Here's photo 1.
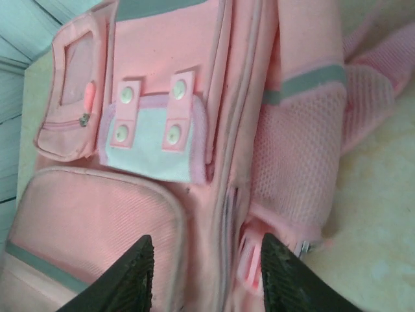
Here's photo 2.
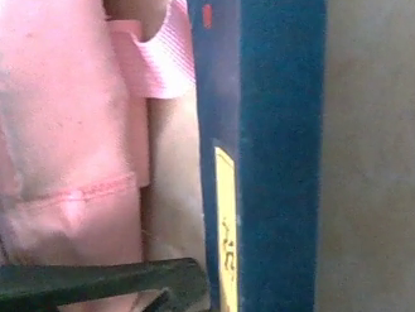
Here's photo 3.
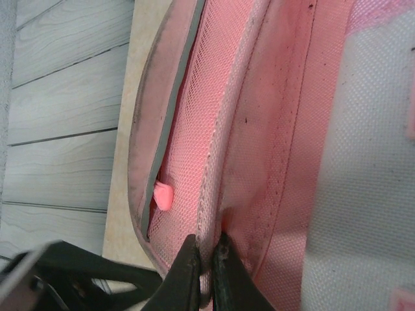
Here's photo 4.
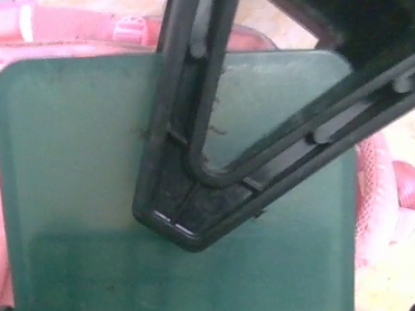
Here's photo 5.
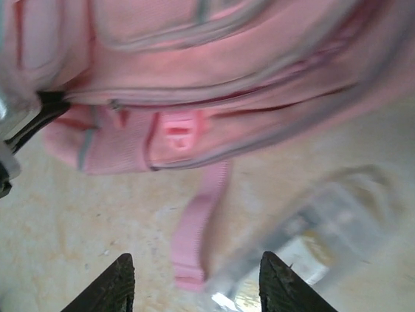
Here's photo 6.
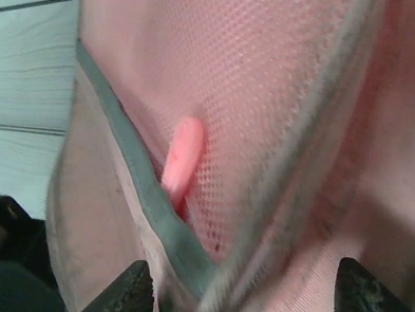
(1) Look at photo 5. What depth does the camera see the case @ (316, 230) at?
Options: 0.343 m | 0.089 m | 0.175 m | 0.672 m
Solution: 0.175 m
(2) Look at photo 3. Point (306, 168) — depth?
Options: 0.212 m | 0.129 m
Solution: 0.129 m
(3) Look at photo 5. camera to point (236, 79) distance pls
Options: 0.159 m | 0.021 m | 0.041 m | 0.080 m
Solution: 0.159 m
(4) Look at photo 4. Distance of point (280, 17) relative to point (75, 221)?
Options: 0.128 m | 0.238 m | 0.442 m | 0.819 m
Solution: 0.442 m
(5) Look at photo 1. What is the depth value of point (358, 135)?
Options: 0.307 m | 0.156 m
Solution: 0.156 m
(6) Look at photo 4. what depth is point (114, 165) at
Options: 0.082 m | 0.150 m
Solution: 0.082 m
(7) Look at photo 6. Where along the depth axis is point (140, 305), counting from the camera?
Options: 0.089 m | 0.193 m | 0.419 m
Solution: 0.089 m
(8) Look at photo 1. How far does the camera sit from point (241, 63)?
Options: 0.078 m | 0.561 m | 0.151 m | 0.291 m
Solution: 0.151 m
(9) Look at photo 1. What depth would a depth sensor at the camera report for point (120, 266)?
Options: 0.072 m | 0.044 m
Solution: 0.072 m
